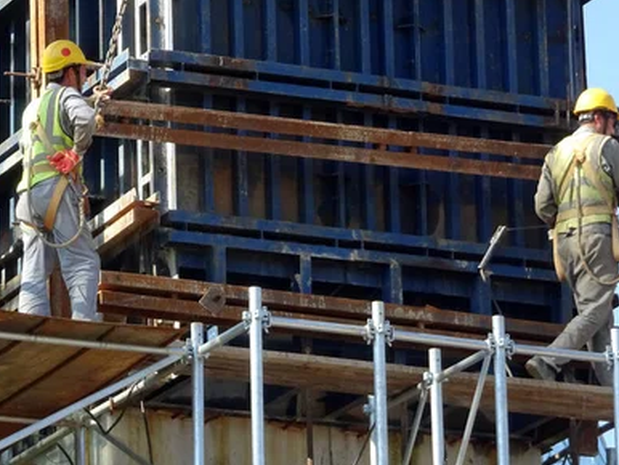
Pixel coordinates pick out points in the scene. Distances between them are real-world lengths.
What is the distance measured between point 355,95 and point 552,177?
2.33m

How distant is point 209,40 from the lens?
89.1ft

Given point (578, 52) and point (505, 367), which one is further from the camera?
point (578, 52)

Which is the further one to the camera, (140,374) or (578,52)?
(578,52)

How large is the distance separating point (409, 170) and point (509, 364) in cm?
218

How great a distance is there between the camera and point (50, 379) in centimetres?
2411

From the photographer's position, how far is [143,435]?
25.8 meters

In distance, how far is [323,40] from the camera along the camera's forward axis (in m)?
27.9

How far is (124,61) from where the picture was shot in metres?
26.8

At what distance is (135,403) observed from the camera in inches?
1010

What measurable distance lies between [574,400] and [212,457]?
336 centimetres

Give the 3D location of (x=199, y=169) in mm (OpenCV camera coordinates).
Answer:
(-1034, -597, 26828)

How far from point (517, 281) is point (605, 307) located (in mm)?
2335

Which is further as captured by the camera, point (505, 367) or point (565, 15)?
point (565, 15)

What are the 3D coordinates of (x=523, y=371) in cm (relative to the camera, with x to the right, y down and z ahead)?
(206, 133, 2742)

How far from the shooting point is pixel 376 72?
2803 centimetres

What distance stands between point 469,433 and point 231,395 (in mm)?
2968

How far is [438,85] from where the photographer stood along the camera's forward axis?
27.9m

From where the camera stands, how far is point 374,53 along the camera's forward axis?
2809 centimetres

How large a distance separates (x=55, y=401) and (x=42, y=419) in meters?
0.29

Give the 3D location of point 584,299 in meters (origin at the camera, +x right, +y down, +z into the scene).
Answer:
(2.49, 0.60, 25.84)
